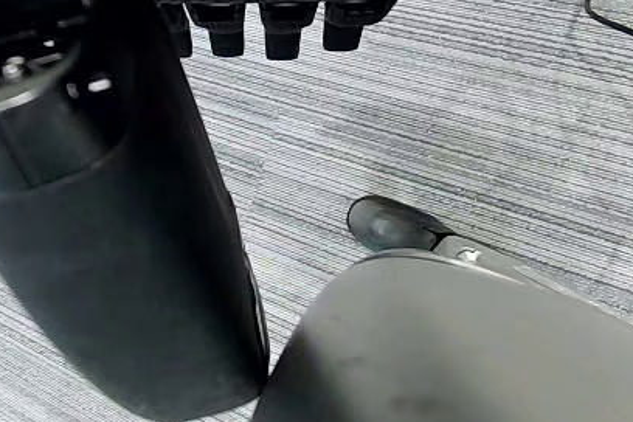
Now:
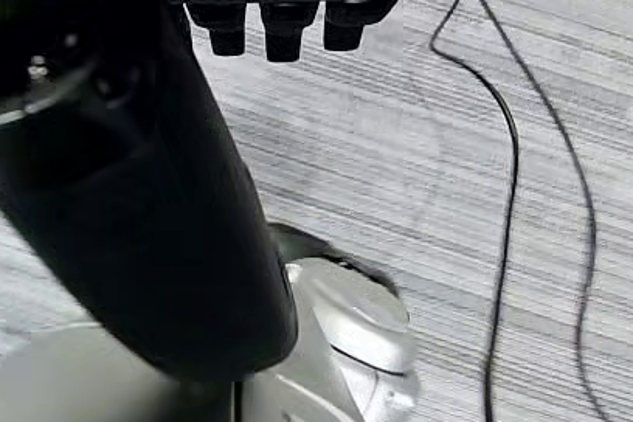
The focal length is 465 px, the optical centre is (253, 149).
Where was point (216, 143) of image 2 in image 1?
on the gripper
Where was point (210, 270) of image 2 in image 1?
on the gripper
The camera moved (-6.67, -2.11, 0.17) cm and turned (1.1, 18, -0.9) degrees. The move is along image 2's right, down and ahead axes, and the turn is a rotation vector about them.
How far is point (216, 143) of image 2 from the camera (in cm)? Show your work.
Match in image 1: it moves with the camera, so can't triangulate
Estimated depth: about 6.7 cm
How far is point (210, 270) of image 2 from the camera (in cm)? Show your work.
Match in image 1: it moves with the camera, so can't triangulate
Estimated depth: about 6.9 cm
